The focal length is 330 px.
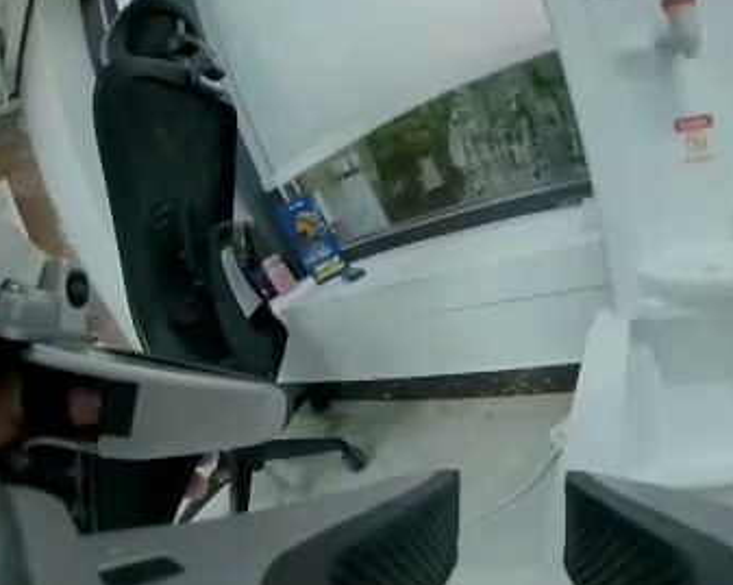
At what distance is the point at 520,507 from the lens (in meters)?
0.51

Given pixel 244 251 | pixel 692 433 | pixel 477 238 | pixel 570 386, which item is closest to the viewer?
pixel 692 433

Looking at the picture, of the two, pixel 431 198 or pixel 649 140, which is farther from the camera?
pixel 431 198

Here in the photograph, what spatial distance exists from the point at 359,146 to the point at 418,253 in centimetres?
46.3

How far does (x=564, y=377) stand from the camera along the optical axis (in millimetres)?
646

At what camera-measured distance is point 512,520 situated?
0.50 m

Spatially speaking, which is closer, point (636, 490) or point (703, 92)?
point (636, 490)

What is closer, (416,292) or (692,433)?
(692,433)

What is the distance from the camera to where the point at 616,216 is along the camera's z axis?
21.8 cm

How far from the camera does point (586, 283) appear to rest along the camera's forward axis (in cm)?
51.2

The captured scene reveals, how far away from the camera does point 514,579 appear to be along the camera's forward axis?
0.41 meters

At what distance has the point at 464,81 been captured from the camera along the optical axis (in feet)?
2.56

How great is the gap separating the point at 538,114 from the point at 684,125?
0.68 meters

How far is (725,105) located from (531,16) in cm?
69.6

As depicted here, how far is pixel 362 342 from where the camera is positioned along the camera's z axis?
965 millimetres

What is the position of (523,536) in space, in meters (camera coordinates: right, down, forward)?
(0.245, 0.451, 0.462)

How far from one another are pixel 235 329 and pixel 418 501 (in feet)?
2.41

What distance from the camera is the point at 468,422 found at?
2.578 feet

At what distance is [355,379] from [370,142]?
772 millimetres

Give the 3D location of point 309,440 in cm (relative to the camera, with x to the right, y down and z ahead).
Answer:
(-17.1, 39.5, 89.8)

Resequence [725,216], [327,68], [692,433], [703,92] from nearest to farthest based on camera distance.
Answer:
[703,92]
[725,216]
[692,433]
[327,68]

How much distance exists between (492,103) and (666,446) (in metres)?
0.93

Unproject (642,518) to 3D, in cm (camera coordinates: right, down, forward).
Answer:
(6.0, 5.6, 4.8)
